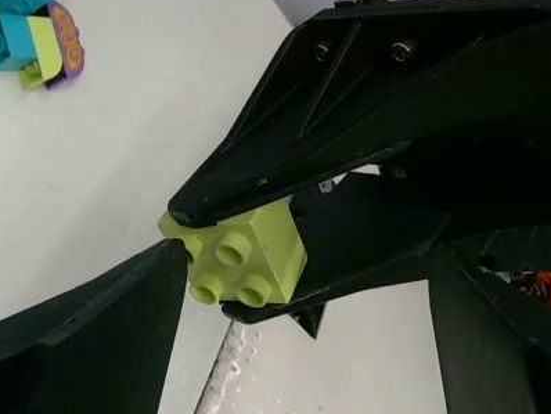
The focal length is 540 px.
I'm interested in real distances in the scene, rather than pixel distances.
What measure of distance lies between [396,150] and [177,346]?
0.402 metres

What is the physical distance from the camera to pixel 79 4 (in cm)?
47.5

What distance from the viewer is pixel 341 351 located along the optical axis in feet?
2.266

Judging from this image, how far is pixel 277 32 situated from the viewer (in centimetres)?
69.8

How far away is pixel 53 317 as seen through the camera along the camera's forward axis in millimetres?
94

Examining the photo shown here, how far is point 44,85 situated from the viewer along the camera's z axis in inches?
17.28

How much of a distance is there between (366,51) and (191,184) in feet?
0.217

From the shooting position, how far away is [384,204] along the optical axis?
0.184 m

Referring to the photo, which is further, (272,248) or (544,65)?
(272,248)

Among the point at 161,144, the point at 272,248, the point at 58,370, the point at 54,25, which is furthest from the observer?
the point at 161,144

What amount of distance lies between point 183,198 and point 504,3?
3.93 inches

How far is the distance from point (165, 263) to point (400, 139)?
6.7 centimetres

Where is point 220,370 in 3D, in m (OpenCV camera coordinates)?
(-0.052, 0.157, 0.533)

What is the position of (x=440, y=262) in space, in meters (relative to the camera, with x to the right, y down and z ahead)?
(0.040, 0.013, 0.129)

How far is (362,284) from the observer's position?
6.40 inches

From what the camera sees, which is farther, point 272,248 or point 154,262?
point 272,248

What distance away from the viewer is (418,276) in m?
0.165

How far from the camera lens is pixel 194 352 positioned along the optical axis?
51.1 cm

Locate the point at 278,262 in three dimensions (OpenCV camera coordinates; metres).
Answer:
(0.001, 0.015, 0.152)

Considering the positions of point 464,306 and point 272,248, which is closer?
point 464,306

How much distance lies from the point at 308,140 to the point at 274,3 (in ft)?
2.008

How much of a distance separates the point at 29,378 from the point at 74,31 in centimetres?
40.6

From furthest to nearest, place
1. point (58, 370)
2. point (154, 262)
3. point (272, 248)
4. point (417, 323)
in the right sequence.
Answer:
point (417, 323)
point (272, 248)
point (154, 262)
point (58, 370)
